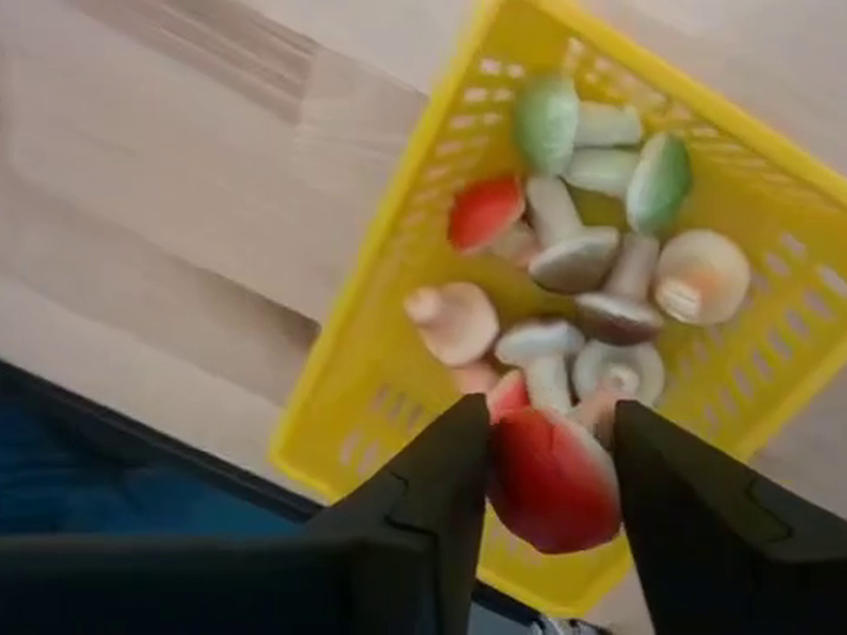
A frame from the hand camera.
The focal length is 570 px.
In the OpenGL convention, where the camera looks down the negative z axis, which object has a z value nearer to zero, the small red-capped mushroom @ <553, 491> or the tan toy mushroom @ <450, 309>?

the small red-capped mushroom

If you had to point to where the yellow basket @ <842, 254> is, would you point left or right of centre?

right

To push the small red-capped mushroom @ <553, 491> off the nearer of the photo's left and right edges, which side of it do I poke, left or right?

left

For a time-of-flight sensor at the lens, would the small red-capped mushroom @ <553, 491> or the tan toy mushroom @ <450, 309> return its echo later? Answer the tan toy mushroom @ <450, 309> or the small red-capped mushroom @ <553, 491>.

the tan toy mushroom

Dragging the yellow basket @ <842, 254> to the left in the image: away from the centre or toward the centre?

toward the centre

